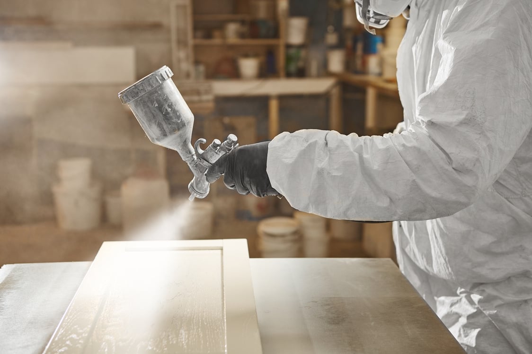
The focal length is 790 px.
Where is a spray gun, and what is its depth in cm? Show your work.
Pixel: (173, 125)
Edges: (139, 80), (208, 191)
Size in pixels = √((208 − 139)² + (191 − 80)²) = 131 px
Physical size ≈ 26.2 cm
Distance from the camera = focal length × physical size / size in pixels = 790 × 26.2 / 131 = 158.0 cm
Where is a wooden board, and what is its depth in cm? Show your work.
Pixel: (164, 300)
Edges: (65, 313), (252, 290)
Size in pixels = √((252 − 65)² + (313 − 290)²) = 188 px
Physical size ≈ 38.5 cm
Distance from the camera = focal length × physical size / size in pixels = 790 × 38.5 / 188 = 161.8 cm
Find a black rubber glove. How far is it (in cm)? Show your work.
Pixel: (244, 170)
Edges: (211, 166), (267, 174)
Size in pixels = √((267 − 211)² + (174 − 166)²) = 57 px
Physical size ≈ 11.4 cm
Distance from the camera = focal length × physical size / size in pixels = 790 × 11.4 / 57 = 158.0 cm
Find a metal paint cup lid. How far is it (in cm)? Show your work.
Pixel: (145, 84)
Edges: (120, 99), (170, 69)
Size in pixels = √((170 − 120)² + (99 − 69)²) = 58 px
Physical size ≈ 11.5 cm
Distance from the camera = focal length × physical size / size in pixels = 790 × 11.5 / 58 = 156.6 cm
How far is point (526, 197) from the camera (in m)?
1.61
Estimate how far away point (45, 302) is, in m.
1.70
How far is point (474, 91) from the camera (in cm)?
143.1
